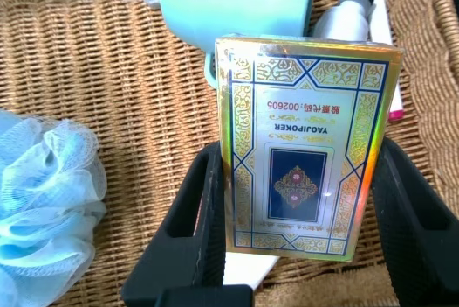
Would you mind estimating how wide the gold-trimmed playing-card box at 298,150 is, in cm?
6.1 centimetres.
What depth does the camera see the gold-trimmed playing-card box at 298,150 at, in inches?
4.3 inches.
